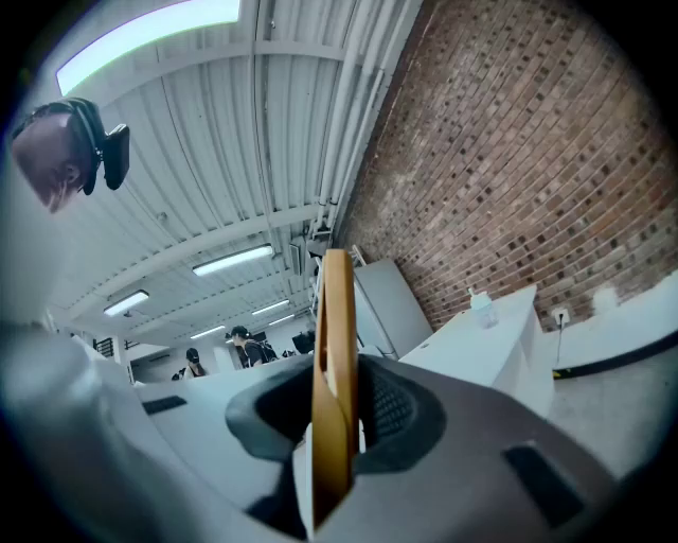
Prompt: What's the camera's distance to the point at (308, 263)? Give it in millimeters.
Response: Roughly 3429 millimeters.

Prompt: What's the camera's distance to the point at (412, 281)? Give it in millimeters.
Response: Roughly 1615 millimeters.

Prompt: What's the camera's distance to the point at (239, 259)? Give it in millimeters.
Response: Roughly 2134 millimeters.

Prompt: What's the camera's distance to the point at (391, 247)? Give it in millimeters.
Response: Roughly 1751 millimeters.

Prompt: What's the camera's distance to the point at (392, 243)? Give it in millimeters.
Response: Roughly 1711 millimeters.

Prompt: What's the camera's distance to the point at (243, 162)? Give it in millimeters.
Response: Roughly 1374 millimeters.

